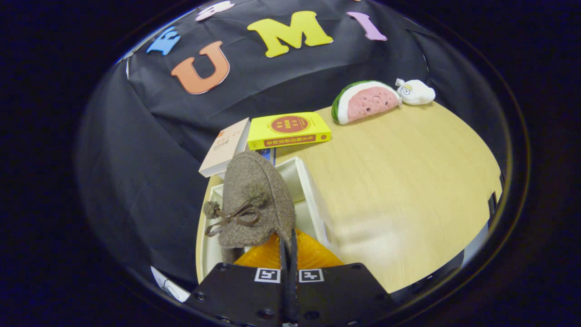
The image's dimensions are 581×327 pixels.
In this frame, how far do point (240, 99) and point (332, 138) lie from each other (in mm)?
525

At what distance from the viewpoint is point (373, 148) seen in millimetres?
394

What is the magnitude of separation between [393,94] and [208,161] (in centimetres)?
76.4

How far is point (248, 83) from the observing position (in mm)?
589

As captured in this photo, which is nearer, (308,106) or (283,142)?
(283,142)

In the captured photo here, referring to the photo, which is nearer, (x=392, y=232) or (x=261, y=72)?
(x=392, y=232)

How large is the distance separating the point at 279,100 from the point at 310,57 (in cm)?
31.6

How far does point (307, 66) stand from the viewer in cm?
55.0

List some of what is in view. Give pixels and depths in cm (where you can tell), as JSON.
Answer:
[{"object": "pale book", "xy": [225, 147], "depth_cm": 47.5}, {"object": "watermelon-slice plush", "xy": [364, 101], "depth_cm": 42.5}, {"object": "small white plush", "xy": [415, 91]}, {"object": "brown felt shoe", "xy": [256, 200]}, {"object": "wooden table", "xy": [408, 181], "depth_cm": 28.4}, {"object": "yellow book", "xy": [288, 130], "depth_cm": 45.5}]

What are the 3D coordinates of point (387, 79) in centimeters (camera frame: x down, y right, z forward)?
(-60.6, 57.1, 59.5)

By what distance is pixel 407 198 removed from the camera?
26.1 cm

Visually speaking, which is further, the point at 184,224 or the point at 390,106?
the point at 184,224

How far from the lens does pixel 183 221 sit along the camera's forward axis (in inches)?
24.82

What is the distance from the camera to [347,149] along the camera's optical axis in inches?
17.05

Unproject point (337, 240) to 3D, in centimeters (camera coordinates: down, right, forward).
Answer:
(18.4, 9.3, 26.9)

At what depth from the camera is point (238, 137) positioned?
0.483 m

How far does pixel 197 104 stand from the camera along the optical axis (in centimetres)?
59.8

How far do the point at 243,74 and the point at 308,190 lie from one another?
709mm
